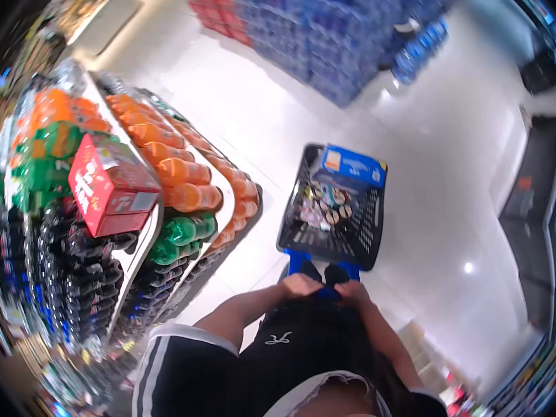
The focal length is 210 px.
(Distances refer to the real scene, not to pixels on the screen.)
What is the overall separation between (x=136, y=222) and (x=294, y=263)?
0.528 meters

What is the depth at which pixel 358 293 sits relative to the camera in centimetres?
51.3

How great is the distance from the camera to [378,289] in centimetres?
123.0

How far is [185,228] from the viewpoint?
2.253 ft

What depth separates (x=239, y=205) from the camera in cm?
107.9

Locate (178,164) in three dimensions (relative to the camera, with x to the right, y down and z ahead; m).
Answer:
(-0.338, -0.148, 0.663)

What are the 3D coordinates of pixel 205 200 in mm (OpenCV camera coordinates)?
(-267, -29, 762)

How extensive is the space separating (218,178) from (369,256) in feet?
2.351

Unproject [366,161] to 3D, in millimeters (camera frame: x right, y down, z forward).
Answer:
(353, -186, 785)

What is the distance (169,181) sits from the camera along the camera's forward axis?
0.624 meters

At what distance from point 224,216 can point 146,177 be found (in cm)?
45.6

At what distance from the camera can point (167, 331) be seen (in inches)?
7.66

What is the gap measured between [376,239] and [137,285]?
40.65 inches

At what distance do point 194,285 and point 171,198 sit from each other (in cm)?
98.8

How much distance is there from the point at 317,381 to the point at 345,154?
766 mm

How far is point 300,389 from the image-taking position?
157mm

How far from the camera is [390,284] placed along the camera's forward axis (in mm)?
1260

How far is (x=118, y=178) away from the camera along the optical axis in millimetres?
388
